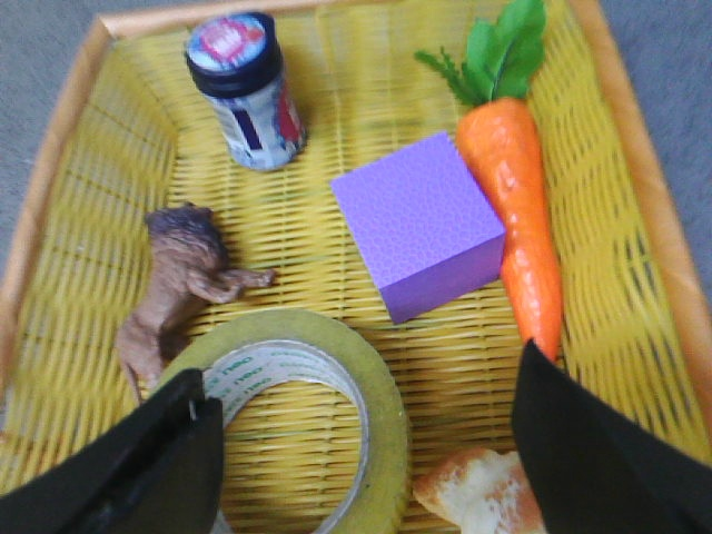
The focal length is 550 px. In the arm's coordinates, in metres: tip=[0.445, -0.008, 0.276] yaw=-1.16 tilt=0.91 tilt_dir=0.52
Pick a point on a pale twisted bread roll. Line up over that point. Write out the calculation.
Pale twisted bread roll: at (478, 490)
Going straight down, the gripper lands at: (404, 481)
Offset right in the image ≈ 0.027 m
Offset up in the image ≈ -0.002 m
Image right, in the arm's axes = (cos(yaw), sin(yaw)) = (cos(-1.16), sin(-1.16)) = (0.399, -0.917)
Image up, in the arm's axes = (-sin(yaw), cos(yaw)) = (0.917, 0.399)
Move = offset right · image right + offset up · image up = 0.027 · (0.399, -0.917) + (-0.002) · (0.917, 0.399) = (0.009, -0.026) m
Goal = tip + move = (0.445, -0.008) + (0.009, -0.026) = (0.454, -0.034) m
Length of the move = √(0.009² + (-0.026)²) = 0.028 m
Lined up already (within 0.02 m)? 0.028 ≥ 0.02, so no
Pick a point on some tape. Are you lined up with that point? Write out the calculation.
Tape: at (258, 350)
Going straight down, the gripper lands at: (404, 481)
Offset right in the image ≈ -0.059 m
Offset up in the image ≈ 0.054 m
Image right, in the arm's axes = (cos(yaw), sin(yaw)) = (cos(-1.16), sin(-1.16)) = (0.399, -0.917)
Image up, in the arm's axes = (-sin(yaw), cos(yaw)) = (0.917, 0.399)
Move = offset right · image right + offset up · image up = -0.059 · (0.399, -0.917) + 0.054 · (0.917, 0.399) = (0.026, 0.076) m
Goal = tip + move = (0.445, -0.008) + (0.026, 0.076) = (0.471, 0.068) m
Length of the move = √(0.026² + 0.076²) = 0.080 m
Lined up (within 0.02 m)? 0.080 ≥ 0.02, so no
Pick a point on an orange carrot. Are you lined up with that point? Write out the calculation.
Orange carrot: at (495, 138)
Going straight down, the gripper lands at: (404, 481)
Offset right in the image ≈ 0.055 m
Offset up in the image ≈ 0.157 m
Image right, in the arm's axes = (cos(yaw), sin(yaw)) = (cos(-1.16), sin(-1.16)) = (0.399, -0.917)
Image up, in the arm's axes = (-sin(yaw), cos(yaw)) = (0.917, 0.399)
Move = offset right · image right + offset up · image up = 0.055 · (0.399, -0.917) + 0.157 · (0.917, 0.399) = (0.166, 0.012) m
Goal = tip + move = (0.445, -0.008) + (0.166, 0.012) = (0.611, 0.004) m
Length of the move = √(0.166² + 0.012²) = 0.166 m
Lined up (within 0.02 m)? 0.166 ≥ 0.02, so no
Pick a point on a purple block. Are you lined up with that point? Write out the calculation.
Purple block: at (426, 228)
Going straight down, the gripper lands at: (404, 481)
Offset right in the image ≈ 0.017 m
Offset up in the image ≈ 0.097 m
Image right, in the arm's axes = (cos(yaw), sin(yaw)) = (cos(-1.16), sin(-1.16)) = (0.399, -0.917)
Image up, in the arm's axes = (-sin(yaw), cos(yaw)) = (0.917, 0.399)
Move = offset right · image right + offset up · image up = 0.017 · (0.399, -0.917) + 0.097 · (0.917, 0.399) = (0.096, 0.023) m
Goal = tip + move = (0.445, -0.008) + (0.096, 0.023) = (0.541, 0.015) m
Length of the move = √(0.096² + 0.023²) = 0.099 m
Lined up (within 0.02 m)? 0.099 ≥ 0.02, so no
